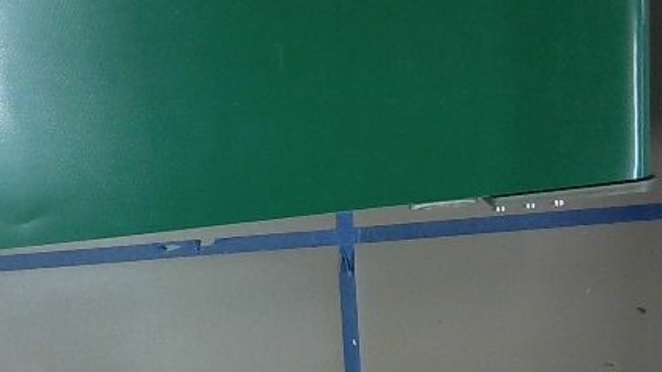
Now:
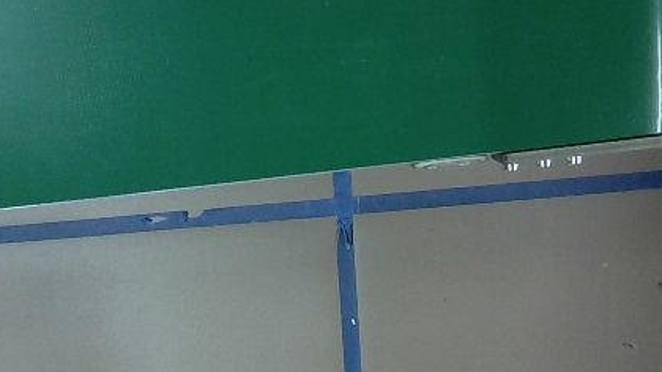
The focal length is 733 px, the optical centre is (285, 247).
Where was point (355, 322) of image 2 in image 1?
[356, 342]
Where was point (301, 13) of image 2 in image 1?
[306, 70]
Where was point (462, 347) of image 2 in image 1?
[455, 366]
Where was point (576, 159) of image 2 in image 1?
[558, 202]
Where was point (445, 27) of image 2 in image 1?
[437, 83]
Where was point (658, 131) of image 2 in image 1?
[634, 177]
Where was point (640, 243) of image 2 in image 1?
[621, 271]
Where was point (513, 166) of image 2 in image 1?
[500, 208]
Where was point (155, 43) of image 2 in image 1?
[172, 97]
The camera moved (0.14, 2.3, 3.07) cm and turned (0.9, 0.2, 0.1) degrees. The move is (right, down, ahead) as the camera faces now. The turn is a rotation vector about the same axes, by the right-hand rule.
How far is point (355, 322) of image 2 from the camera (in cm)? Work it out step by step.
In image 1: (356, 342)
Lens distortion: small
Corrected for the turn = (356, 342) rotated by (-0.9, -0.2, -0.1) degrees = (354, 354)
Disparity in y = 354 - 322 = 32 px
Pixels from centre = 354 - 247 = 107 px
Depth = (focal length * move down - pixels from centre * move ahead) / disparity = (733 * 2.3 - 107 * 3.07) / 32 = (1685.9 - 328.49) / 32 = 1357.41 / 32 = 42.4 cm
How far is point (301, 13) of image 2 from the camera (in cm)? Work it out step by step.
In image 1: (306, 70)
Lens distortion: small
Corrected for the turn = (306, 70) rotated by (-0.9, -0.2, -0.1) degrees = (303, 82)
Disparity in y = 82 - 13 = 69 px
Pixels from centre = 82 - 247 = -165 px
Depth = (focal length * move down - pixels from centre * move ahead) / disparity = (733 * 2.3 - (-165) * 3.07) / 69 = (1685.9 - (-506.55)) / 69 = 2192.45 / 69 = 31.8 cm
